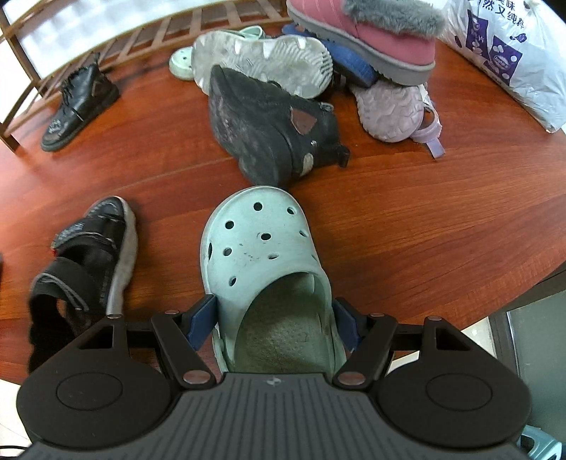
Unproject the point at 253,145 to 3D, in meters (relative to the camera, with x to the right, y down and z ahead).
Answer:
(-0.017, -0.071, 0.196)

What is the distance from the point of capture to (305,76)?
0.732 feet

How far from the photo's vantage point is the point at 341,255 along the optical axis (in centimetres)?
21.4

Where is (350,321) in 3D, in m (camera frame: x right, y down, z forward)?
(0.030, 0.035, 0.101)

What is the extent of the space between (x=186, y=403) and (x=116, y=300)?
18.9cm

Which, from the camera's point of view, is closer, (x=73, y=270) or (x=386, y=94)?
(x=73, y=270)

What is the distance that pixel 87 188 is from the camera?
264 millimetres

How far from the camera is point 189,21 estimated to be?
401 mm

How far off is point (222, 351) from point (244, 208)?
83 millimetres

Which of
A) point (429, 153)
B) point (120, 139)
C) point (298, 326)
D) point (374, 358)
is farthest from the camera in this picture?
point (120, 139)

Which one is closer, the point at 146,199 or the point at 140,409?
the point at 140,409

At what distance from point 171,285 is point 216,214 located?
0.090 meters

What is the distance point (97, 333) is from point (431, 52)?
0.305 metres

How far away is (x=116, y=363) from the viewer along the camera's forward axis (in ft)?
0.176

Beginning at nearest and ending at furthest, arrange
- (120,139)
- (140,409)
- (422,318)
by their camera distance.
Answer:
(140,409)
(422,318)
(120,139)

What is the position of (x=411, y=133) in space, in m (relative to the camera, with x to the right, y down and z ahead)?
(0.133, -0.101, 0.219)

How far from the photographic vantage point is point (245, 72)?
0.249 meters

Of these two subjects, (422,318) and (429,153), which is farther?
(429,153)

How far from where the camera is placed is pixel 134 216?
0.763 feet

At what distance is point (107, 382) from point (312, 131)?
8.20 inches

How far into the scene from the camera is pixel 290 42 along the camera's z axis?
210mm

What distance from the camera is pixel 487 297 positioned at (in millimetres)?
186

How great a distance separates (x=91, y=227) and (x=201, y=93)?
242 mm
